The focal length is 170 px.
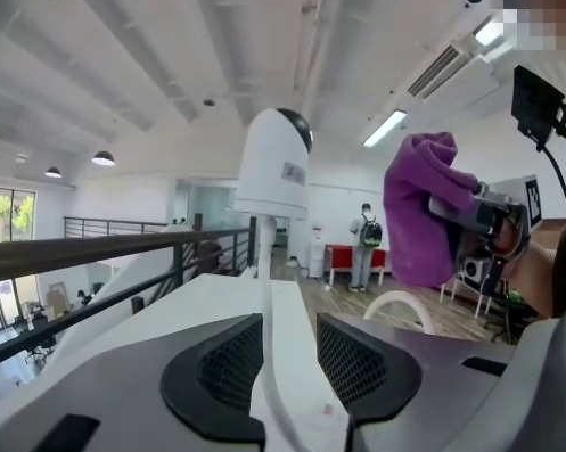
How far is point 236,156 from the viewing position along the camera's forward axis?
422.6 centimetres

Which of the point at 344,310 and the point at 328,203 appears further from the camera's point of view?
the point at 328,203

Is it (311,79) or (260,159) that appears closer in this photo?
(260,159)

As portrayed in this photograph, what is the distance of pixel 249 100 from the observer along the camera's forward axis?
3258 mm

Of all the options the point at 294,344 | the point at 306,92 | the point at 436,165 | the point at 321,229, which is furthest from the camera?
the point at 321,229

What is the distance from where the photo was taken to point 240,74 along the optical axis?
2.523 m

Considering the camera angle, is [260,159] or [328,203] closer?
[260,159]

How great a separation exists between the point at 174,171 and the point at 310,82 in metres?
3.977

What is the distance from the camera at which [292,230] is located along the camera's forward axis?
6026mm

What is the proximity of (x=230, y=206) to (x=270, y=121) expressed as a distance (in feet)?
19.716

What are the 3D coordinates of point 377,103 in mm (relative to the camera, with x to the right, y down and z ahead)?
(1777, -2364, 2621)

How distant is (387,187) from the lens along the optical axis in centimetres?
14.0

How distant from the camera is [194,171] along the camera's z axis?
4206mm

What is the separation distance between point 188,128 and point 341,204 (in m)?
4.676

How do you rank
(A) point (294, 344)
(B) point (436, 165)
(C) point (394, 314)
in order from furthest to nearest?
(C) point (394, 314)
(A) point (294, 344)
(B) point (436, 165)

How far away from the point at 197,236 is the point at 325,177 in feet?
12.120

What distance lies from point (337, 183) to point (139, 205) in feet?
18.496

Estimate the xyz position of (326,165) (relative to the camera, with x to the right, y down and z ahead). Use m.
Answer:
(1.098, -1.551, 4.192)

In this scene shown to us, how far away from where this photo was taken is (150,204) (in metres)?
4.273

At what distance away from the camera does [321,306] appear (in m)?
2.402

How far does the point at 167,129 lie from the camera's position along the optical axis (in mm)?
4124

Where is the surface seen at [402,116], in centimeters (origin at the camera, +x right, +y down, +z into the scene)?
(184.2, -172.1, 208.4)

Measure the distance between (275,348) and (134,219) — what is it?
19.174 ft
